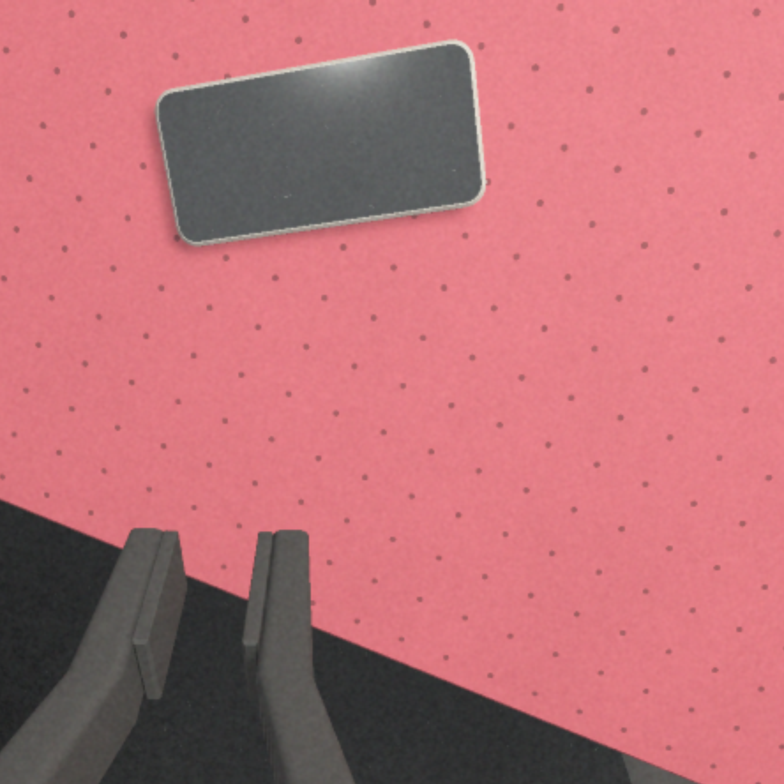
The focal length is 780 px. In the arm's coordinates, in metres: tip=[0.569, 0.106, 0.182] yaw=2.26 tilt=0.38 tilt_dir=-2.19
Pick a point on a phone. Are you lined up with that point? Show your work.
Phone: at (324, 143)
Where the gripper would land: (367, 337)
Error right in the picture ≈ -0.020 m
Error up in the picture ≈ 0.088 m
Picture right, in the arm's axes = (cos(yaw), sin(yaw)) = (cos(2.26), sin(2.26)) = (-0.636, 0.772)
Picture up, in the arm's axes = (-sin(yaw), cos(yaw)) = (-0.772, -0.636)
Move = error right · picture right + error up · picture up = -0.020 · (-0.636, 0.772) + 0.088 · (-0.772, -0.636) = (-0.055, -0.071) m
New position = tip + move = (0.569, 0.106) + (-0.055, -0.071) = (0.514, 0.035) m
Distance to move = √((-0.055)² + (-0.071)²) = 0.090 m
Lined up (within 0.02 m)? 0.090 ≥ 0.02, so no
